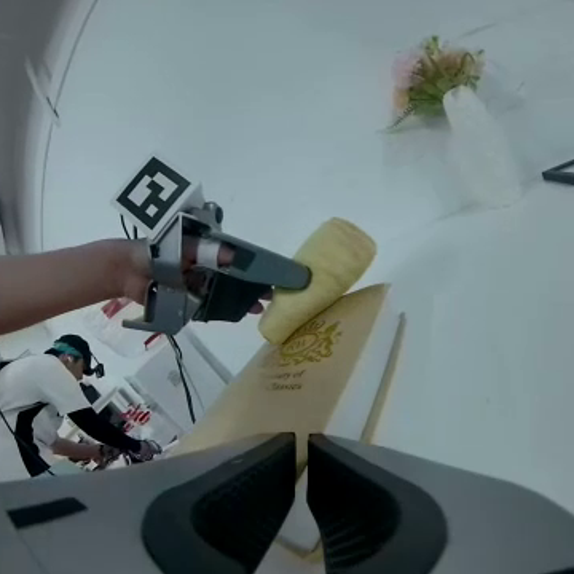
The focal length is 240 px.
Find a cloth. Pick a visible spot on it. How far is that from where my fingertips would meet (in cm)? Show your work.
Where the fingertips would meet: at (291, 428), depth ≈ 10.7 cm
Cloth: at (324, 260), depth ≈ 23.6 cm
Forward = object depth − fingertip depth = 23.6 − 10.7 = 12.9 cm
Right of the fingertips ≈ 2.5 cm
Down from the fingertips ≈ -10.7 cm
Distance = √(forward² + right² + down²) = √(12.9² + 2.5² + (-10.7)²) = 16.9 cm
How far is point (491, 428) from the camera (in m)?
0.110
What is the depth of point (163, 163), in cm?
16.8
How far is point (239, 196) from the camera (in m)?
0.613
